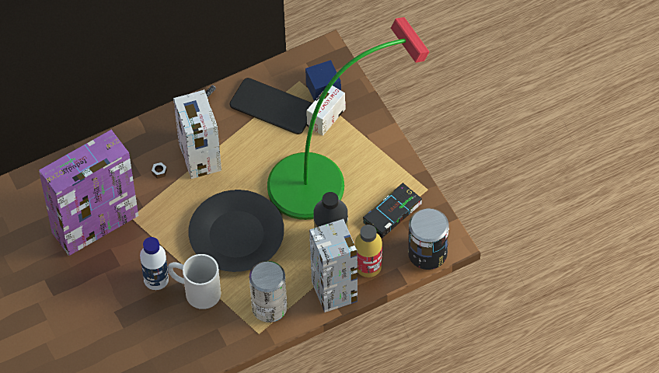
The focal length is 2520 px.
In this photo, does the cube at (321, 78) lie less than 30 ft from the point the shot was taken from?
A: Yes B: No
A: Yes

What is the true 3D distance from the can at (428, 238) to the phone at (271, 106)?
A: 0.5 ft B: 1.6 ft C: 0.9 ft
B: 1.6 ft

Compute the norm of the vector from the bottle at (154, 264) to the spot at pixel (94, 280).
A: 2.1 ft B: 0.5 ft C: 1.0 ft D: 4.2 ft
B: 0.5 ft

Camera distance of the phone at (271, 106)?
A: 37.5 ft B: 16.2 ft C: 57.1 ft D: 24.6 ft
B: 16.2 ft

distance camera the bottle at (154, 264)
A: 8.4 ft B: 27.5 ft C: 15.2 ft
C: 15.2 ft

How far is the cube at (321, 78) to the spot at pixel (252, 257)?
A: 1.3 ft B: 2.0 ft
A: 1.3 ft

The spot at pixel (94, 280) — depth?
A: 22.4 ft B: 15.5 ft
B: 15.5 ft

